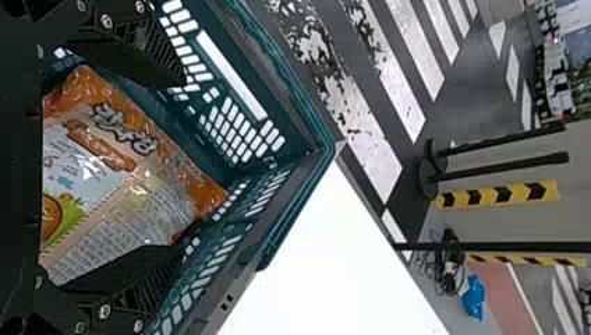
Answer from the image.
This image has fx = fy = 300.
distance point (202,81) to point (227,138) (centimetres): 6.5
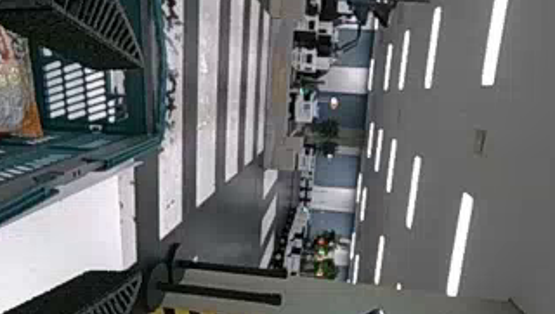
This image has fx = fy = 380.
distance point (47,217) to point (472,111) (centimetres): 453.1
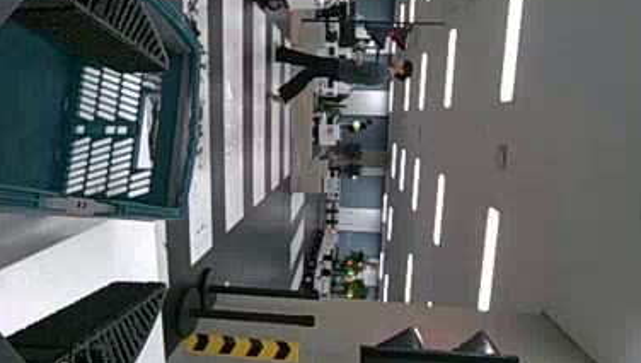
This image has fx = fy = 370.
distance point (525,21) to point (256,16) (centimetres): 270.3
